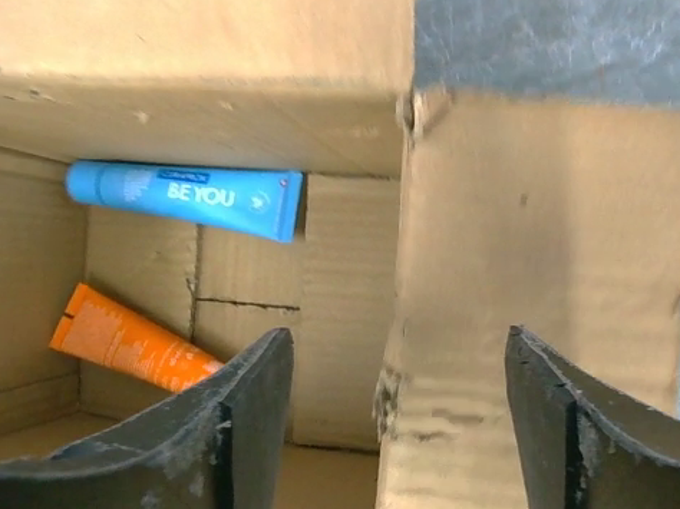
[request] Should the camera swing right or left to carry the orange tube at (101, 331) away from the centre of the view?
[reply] right
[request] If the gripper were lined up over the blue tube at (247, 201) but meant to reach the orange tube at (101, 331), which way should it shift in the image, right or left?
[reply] left
